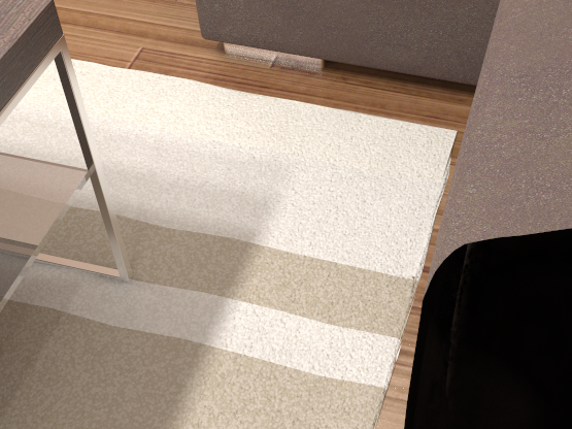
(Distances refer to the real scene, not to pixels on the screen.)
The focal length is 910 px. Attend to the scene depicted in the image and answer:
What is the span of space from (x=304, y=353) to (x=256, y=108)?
1.90 feet

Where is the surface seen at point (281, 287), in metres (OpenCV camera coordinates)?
(-0.01, 0.12, 1.52)

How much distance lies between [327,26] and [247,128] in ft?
0.83

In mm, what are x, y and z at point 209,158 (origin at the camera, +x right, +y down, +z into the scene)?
(-142, -106, 1734)

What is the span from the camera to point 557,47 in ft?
3.36

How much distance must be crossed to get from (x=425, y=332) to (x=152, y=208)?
2.57 ft

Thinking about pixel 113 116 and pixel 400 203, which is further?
pixel 113 116

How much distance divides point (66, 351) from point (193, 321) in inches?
7.7

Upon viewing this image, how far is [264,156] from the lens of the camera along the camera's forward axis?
1.73 meters

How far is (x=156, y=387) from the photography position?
4.62 ft

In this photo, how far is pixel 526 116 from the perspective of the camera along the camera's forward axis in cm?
96

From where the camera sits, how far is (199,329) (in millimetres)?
1471

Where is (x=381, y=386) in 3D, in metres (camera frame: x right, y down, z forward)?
(0.15, 0.26, 1.39)

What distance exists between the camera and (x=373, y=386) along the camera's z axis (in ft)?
4.55

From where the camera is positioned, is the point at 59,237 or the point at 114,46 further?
the point at 114,46

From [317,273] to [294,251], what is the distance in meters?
0.06

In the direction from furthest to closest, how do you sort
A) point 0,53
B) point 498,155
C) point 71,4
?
point 71,4 > point 0,53 > point 498,155

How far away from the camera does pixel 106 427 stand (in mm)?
1373

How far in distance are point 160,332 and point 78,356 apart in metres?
0.13

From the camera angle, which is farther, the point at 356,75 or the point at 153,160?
the point at 356,75

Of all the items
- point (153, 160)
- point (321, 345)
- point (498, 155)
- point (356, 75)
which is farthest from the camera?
point (356, 75)

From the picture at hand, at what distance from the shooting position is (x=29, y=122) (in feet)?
5.98

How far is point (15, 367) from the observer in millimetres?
1448
